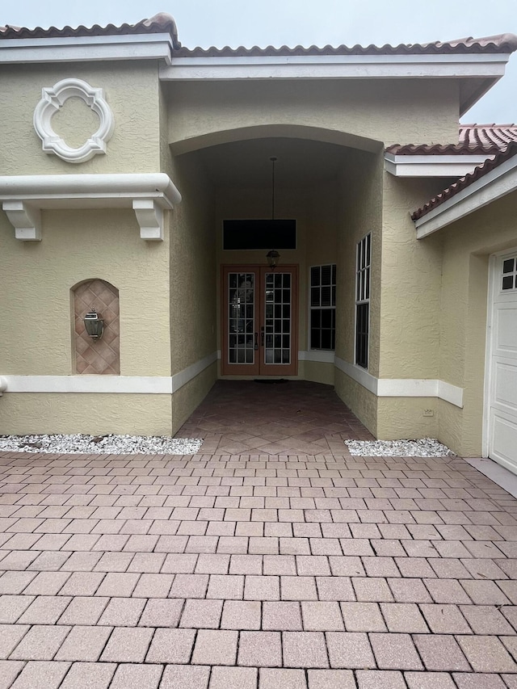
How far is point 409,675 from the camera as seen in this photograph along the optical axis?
1790 mm

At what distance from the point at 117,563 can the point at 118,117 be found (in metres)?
4.62

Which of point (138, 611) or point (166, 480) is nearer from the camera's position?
point (138, 611)

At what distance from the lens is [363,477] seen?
3.94 metres

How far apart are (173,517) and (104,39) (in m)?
5.05

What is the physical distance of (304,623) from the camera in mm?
2092

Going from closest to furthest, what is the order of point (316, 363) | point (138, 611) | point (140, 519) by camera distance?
point (138, 611) → point (140, 519) → point (316, 363)

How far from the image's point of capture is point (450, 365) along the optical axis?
15.5 feet

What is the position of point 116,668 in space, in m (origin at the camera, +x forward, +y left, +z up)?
(1.82, 0.65, -1.47)

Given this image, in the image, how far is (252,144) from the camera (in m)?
6.77

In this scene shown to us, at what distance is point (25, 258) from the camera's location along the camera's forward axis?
16.4 ft

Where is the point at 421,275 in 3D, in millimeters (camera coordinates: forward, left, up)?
(4941, -2015, 860)

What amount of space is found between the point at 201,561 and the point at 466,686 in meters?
1.55

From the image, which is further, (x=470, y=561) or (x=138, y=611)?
(x=470, y=561)

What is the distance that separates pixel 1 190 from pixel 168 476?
3.74 m

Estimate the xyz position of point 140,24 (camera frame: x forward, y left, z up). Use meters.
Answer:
(4.39, 1.30, 3.52)

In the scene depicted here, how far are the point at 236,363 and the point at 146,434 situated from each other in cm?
470

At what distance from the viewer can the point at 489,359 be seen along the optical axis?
432cm

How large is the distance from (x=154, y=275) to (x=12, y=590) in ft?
11.4

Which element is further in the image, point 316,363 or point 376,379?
point 316,363

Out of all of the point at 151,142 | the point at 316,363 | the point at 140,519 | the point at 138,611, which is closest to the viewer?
the point at 138,611

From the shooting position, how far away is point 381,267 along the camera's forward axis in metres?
4.96

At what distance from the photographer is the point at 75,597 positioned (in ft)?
7.48
